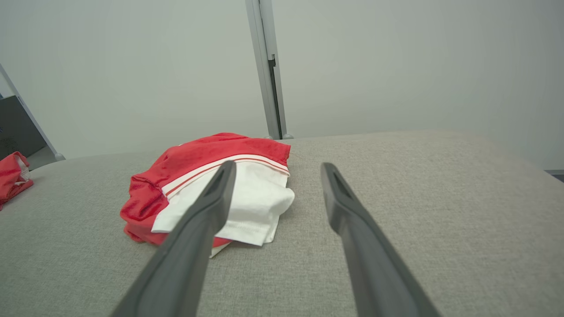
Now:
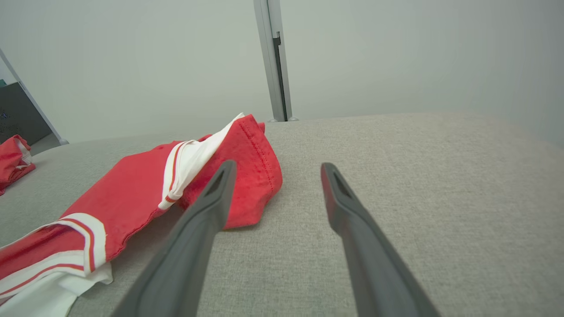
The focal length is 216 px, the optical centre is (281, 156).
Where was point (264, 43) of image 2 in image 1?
[259, 64]
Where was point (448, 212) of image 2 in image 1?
[429, 229]
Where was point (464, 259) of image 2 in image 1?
[442, 273]
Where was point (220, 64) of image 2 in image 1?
[218, 83]
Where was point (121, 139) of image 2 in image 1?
[119, 156]
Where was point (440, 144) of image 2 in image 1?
[424, 163]
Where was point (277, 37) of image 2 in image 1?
[272, 59]
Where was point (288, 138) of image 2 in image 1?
hidden
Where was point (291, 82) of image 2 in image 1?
[285, 101]
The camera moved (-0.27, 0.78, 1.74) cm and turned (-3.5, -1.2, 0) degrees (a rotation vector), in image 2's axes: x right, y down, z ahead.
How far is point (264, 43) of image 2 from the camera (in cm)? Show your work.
Match in image 1: (259, 64)
Lens distortion: small
With the camera's turn undone = (259, 64) rotated by (3.5, 1.2, 0) degrees = (263, 48)
Parallax in y = 48 - 43 = 5 px, too small to triangulate
Depth ≈ 60.8 cm
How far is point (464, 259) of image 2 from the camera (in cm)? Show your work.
Match in image 1: (442, 273)
Lens distortion: too large to triangulate
Depth ≈ 16.0 cm
